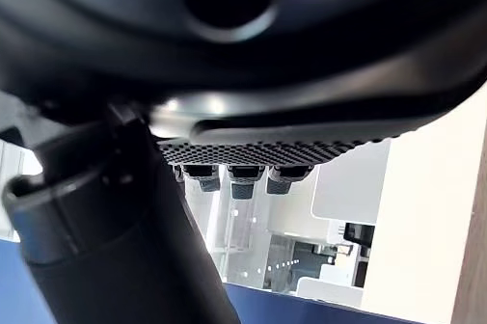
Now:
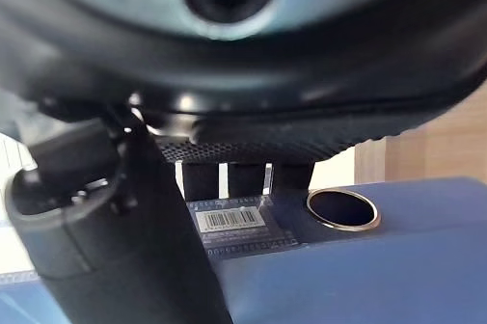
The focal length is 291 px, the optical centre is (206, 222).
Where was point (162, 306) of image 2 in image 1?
moved
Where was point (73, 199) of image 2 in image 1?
moved
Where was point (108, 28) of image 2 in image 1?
on the gripper
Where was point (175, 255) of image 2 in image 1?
moved
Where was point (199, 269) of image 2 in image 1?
moved
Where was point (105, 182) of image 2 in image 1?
moved
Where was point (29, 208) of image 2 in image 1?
on the gripper
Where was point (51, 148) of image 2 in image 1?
on the gripper
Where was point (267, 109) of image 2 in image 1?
on the gripper
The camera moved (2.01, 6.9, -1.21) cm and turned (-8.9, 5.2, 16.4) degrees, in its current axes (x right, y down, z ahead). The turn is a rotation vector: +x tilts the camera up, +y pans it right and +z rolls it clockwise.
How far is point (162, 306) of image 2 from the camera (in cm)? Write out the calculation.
In image 1: it moved, so can't triangulate
Estimated depth ≈ 6.4 cm
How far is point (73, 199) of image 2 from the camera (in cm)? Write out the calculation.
In image 1: it moved, so can't triangulate
Estimated depth ≈ 5.6 cm
